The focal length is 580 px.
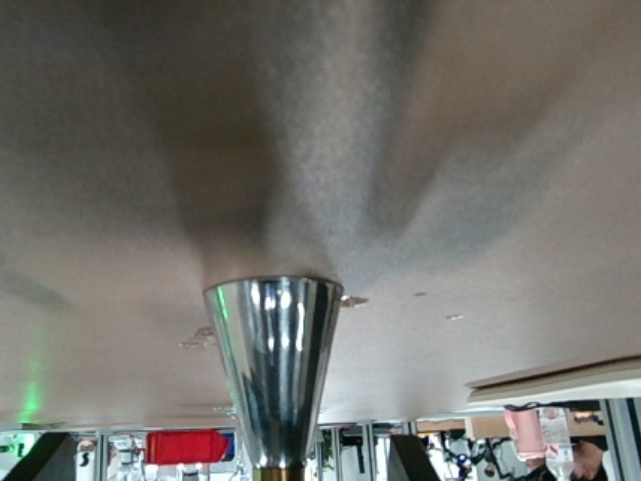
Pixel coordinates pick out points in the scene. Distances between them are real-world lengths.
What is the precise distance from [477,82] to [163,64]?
0.037m

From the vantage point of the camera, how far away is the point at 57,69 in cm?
6.2

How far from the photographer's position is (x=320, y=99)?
0.239 feet

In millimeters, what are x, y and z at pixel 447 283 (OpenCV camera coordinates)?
(36, 12, 170)

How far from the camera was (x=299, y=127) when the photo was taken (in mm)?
79

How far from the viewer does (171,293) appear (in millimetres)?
162

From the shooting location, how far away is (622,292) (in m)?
0.197

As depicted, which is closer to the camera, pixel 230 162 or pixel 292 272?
pixel 230 162

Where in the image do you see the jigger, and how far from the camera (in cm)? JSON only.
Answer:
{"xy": [274, 368], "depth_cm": 15.4}

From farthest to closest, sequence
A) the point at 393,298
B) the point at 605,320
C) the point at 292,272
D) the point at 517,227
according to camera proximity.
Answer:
the point at 605,320, the point at 393,298, the point at 292,272, the point at 517,227

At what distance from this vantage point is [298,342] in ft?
0.510

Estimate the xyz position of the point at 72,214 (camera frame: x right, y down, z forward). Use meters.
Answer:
(-0.045, -0.005, 0.102)

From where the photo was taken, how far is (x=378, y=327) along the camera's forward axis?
0.236m

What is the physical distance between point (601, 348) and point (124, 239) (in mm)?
303

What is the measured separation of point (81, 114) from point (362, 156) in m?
0.041

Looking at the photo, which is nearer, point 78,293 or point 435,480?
point 435,480

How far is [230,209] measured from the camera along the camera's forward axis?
106 mm
